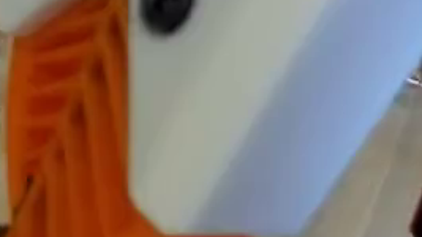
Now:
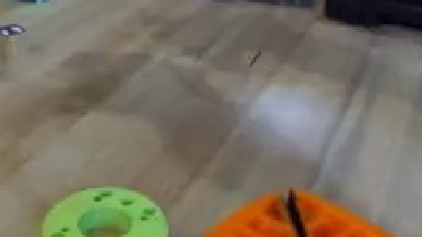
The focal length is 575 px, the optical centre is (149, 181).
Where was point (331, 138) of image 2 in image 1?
hidden
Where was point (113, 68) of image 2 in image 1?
hidden
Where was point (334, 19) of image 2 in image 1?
hidden
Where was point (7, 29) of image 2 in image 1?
hidden
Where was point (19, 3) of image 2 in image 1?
out of view
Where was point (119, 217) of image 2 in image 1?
hidden
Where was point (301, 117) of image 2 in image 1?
hidden
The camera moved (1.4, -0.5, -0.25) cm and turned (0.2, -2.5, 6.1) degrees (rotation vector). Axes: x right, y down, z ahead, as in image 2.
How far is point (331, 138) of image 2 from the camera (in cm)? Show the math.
Same point in image 1: hidden, so can't triangulate
Depth ≈ 54.0 cm
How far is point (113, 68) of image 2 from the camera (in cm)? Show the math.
Same point in image 1: hidden, so can't triangulate
Depth ≈ 64.7 cm
